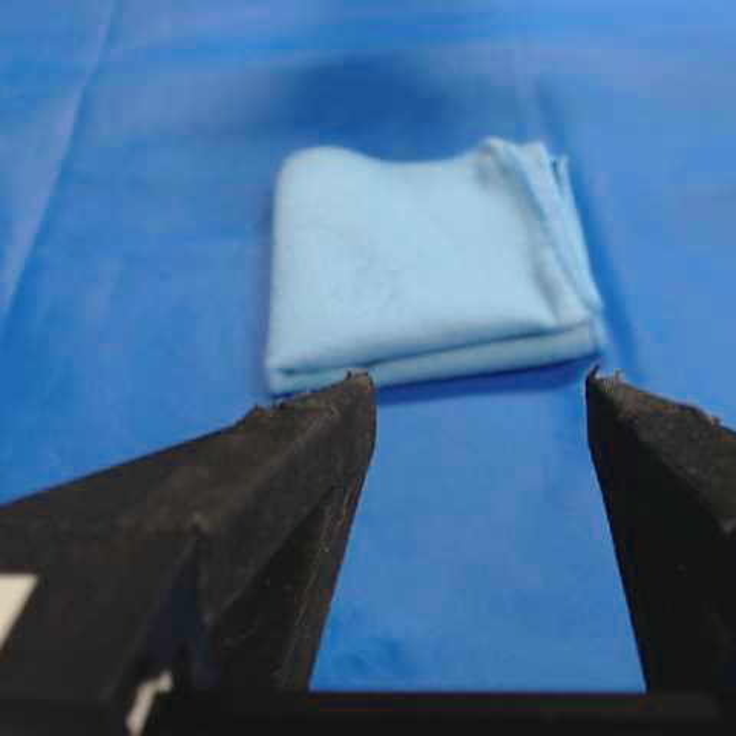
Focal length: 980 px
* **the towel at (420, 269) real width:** 14.8 cm
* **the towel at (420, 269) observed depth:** 44.4 cm
